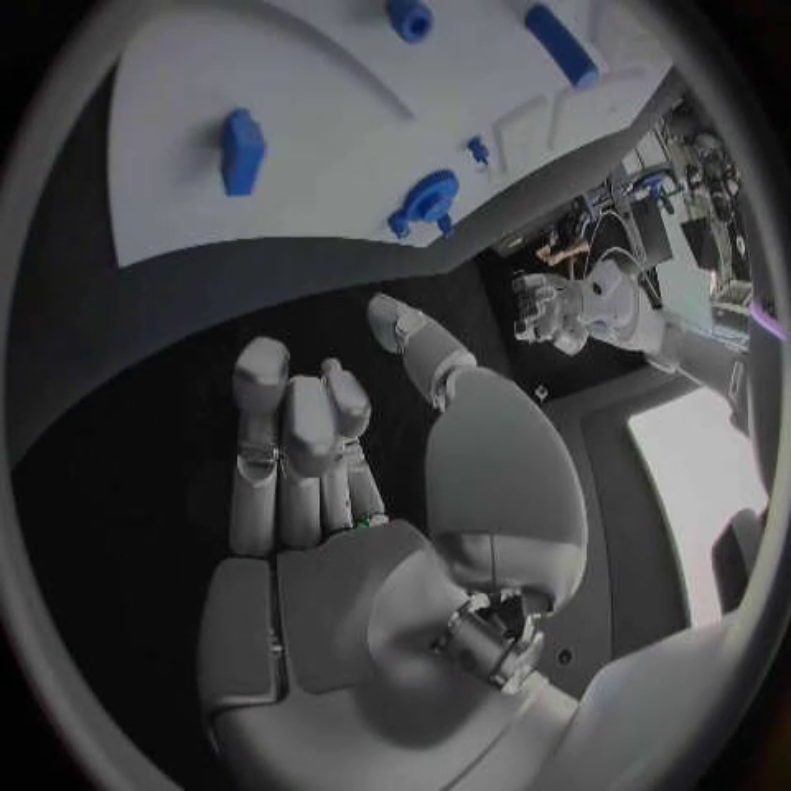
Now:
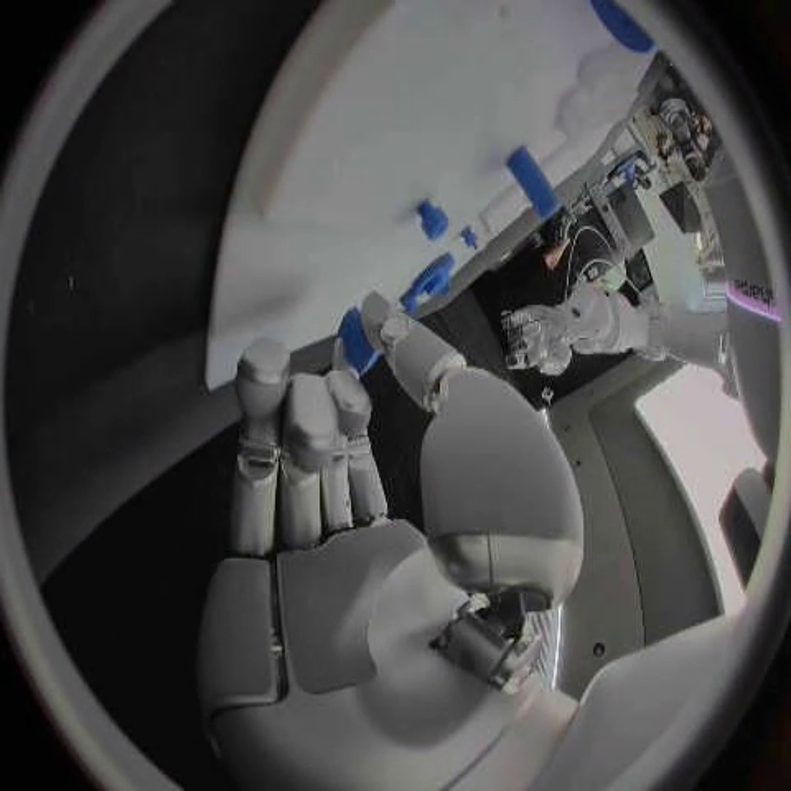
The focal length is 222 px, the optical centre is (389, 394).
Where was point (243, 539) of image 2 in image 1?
on the gripper
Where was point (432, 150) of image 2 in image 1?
out of view
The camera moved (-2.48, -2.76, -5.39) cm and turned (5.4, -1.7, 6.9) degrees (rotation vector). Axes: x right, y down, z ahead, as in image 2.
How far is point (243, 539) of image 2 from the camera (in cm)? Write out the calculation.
Same point in image 1: it moves with the camera, so can't triangulate
Depth ≈ 6.7 cm
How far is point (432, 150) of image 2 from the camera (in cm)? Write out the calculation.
Same point in image 1: out of view, so can't triangulate
Depth ≈ 6.7 cm
